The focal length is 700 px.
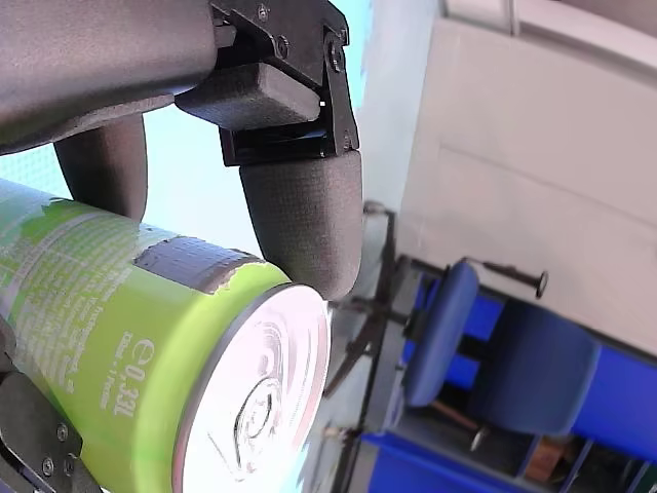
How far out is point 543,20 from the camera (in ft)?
7.017

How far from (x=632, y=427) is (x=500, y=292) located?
81.3 cm

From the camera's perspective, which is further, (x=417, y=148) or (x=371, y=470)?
(x=371, y=470)

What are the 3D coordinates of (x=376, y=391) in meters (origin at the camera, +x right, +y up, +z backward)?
(0.406, -0.467, -2.902)

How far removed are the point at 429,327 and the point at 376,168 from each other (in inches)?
20.88

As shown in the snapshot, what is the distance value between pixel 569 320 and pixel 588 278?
0.220 meters

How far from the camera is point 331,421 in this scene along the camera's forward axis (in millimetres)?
2599

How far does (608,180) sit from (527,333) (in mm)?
615

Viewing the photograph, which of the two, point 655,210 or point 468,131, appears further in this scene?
point 468,131

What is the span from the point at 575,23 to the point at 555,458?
1.867 metres

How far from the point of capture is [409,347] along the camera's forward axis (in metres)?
2.593

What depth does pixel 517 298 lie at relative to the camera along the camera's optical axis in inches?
89.87

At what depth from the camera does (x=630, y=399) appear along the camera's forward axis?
7.633 ft

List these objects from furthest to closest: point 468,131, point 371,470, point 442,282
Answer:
point 371,470
point 468,131
point 442,282

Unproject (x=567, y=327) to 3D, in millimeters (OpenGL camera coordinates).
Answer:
(975, -155, -2170)

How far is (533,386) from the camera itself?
7.162ft

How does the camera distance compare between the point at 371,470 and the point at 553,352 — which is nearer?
the point at 553,352

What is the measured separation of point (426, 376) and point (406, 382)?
0.216 feet

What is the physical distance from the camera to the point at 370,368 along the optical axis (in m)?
2.834

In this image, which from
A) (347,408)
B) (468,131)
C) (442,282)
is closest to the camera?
(442,282)

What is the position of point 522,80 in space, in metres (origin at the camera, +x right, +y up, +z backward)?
(0.844, 0.701, -2.191)

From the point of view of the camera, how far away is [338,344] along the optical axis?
2266mm

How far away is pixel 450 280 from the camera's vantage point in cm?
201.9
